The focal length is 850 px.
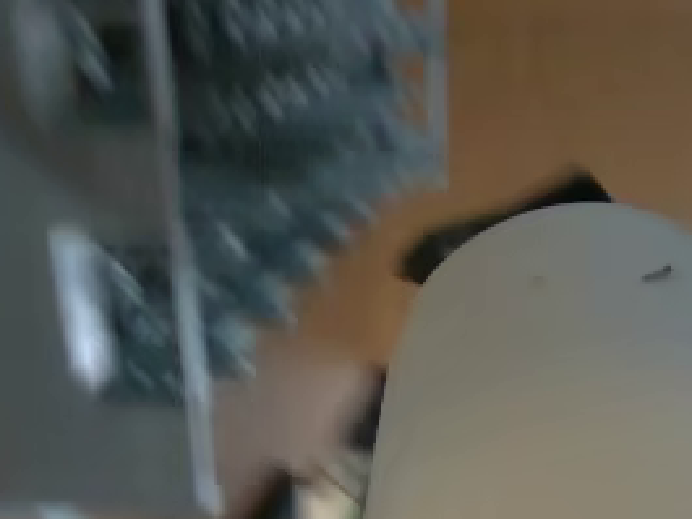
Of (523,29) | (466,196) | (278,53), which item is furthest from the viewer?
(466,196)

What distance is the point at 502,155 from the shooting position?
892mm

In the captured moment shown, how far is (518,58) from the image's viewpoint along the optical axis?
0.857 meters

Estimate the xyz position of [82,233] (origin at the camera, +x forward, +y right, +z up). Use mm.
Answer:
(280, -87, 8)

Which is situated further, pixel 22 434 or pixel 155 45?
pixel 22 434

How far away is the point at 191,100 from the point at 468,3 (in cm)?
46.3

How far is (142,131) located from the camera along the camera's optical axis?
0.854 ft

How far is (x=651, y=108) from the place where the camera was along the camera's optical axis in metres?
0.845

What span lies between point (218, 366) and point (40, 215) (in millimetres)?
99

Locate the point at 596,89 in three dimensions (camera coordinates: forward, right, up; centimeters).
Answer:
(85.1, 24.9, 16.9)

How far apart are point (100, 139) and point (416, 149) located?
1.332ft

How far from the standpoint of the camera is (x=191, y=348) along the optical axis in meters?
0.286

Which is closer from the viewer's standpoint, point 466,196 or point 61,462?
point 61,462

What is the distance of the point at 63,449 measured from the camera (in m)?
0.309

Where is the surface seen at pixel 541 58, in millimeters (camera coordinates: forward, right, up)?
(851, 195, 200)

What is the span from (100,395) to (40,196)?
7.3cm

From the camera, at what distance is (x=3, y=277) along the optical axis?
290 mm

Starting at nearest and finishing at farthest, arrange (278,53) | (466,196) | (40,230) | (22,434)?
(40,230)
(22,434)
(278,53)
(466,196)

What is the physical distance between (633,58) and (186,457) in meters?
0.686

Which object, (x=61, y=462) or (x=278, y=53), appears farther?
(x=278, y=53)

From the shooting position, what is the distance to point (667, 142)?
0.852m

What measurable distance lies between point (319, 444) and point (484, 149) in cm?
34.9

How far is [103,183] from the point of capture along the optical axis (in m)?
0.269
